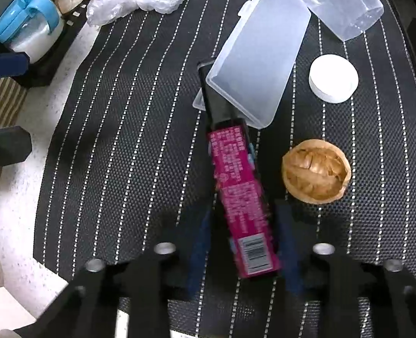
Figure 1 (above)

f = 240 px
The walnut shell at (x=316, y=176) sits 11.5 cm from the camera.
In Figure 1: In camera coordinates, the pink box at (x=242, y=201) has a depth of 10.9 cm.
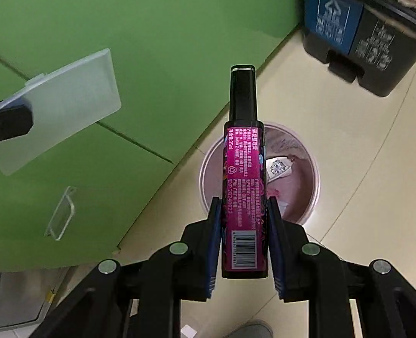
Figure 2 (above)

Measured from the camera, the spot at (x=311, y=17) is 52.9 cm away.
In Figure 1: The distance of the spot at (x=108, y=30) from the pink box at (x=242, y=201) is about 22.5 cm.
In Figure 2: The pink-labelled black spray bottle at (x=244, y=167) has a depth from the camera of 11.6 cm.
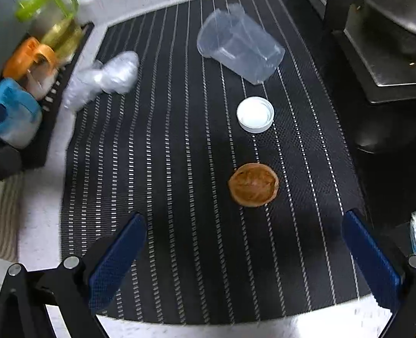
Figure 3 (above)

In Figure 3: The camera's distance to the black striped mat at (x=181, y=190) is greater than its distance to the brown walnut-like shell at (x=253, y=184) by 2.7 cm.
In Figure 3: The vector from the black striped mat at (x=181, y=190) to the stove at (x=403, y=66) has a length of 27.5 cm.
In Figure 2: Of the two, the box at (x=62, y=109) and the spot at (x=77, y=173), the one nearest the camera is the box at (x=62, y=109).
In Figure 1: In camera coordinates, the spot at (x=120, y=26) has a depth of 20.1 cm.
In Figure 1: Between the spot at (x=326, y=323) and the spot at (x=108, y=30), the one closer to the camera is the spot at (x=326, y=323).
